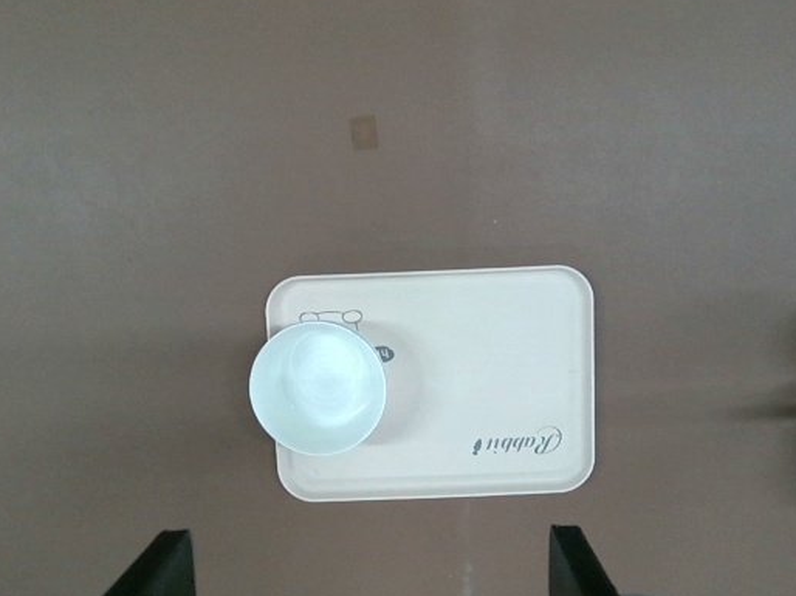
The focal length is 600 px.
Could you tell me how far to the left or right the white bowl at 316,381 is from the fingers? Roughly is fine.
8 cm to the left, approximately.

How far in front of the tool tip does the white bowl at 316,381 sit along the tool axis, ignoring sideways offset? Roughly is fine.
39 cm or so.

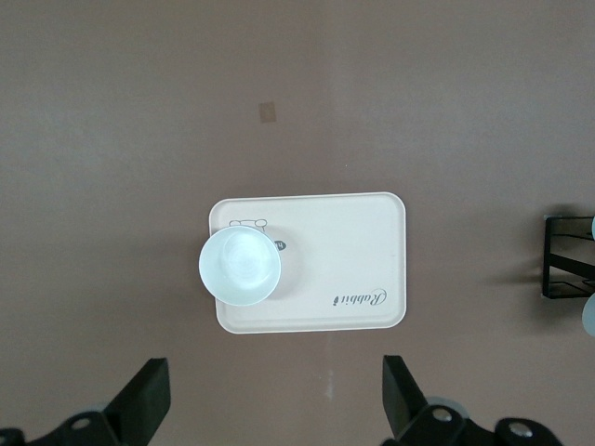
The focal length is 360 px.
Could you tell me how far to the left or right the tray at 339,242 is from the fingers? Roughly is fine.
7 cm to the right, approximately.

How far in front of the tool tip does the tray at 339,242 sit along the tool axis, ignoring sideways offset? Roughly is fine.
41 cm or so.

